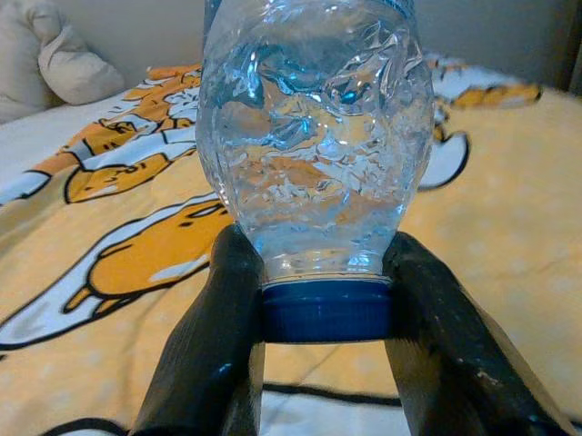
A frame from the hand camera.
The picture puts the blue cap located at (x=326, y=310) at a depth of 0.070 m.
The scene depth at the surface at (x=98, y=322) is 0.268 m.
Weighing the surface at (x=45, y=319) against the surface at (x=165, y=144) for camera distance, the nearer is the surface at (x=45, y=319).
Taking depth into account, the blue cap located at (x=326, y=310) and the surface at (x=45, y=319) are 0.293 m apart.
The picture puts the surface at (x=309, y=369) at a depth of 0.213 m.
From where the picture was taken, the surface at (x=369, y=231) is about 0.086 m away.
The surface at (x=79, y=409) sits 0.222 m from the camera.
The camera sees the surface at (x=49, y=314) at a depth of 0.285 m.
